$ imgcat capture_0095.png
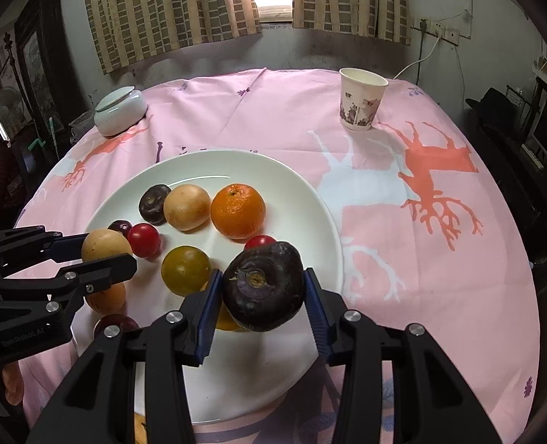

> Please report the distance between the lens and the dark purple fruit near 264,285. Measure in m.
0.11
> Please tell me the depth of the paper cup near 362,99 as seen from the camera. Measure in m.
0.25
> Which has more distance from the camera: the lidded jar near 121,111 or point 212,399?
lidded jar near 121,111
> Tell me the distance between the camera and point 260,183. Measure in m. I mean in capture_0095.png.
0.22
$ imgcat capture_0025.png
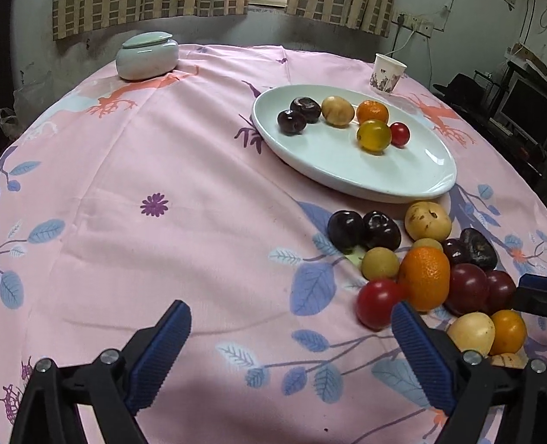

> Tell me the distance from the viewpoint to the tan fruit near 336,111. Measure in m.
0.31
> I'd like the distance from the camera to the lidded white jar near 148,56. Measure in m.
0.40
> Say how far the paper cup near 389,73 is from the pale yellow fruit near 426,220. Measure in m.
0.42
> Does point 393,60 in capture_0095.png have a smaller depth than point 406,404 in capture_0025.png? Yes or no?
No.
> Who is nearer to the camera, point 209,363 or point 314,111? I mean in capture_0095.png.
point 209,363
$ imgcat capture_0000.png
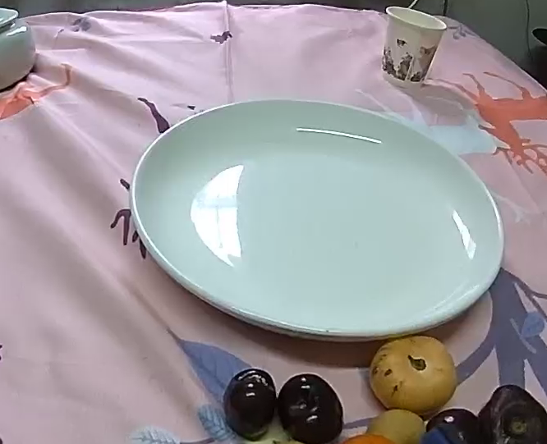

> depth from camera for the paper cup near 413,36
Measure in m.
0.53
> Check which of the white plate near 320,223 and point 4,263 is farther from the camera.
white plate near 320,223
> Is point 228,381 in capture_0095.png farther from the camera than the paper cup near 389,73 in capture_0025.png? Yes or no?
No.
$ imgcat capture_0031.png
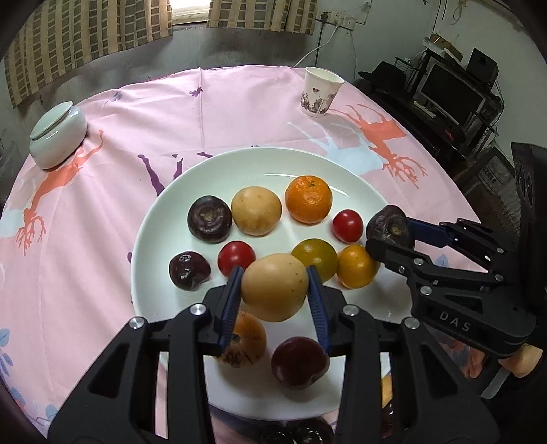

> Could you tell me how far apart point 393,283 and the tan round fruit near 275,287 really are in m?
0.15
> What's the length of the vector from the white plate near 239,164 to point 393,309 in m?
0.21
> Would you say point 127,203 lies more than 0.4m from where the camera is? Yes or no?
No.
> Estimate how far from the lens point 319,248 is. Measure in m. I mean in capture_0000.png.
0.33
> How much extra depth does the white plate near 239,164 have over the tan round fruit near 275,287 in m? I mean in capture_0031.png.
0.12
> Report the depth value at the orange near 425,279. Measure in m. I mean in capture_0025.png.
0.15
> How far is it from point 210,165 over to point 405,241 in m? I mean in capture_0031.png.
0.19
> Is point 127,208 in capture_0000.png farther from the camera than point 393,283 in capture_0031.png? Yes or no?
Yes.
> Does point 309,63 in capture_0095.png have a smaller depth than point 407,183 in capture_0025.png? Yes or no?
No.
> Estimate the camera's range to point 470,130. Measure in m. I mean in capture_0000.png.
0.49
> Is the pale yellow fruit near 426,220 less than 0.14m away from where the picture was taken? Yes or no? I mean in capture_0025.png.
No.
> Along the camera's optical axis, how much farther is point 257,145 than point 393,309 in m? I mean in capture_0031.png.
0.12
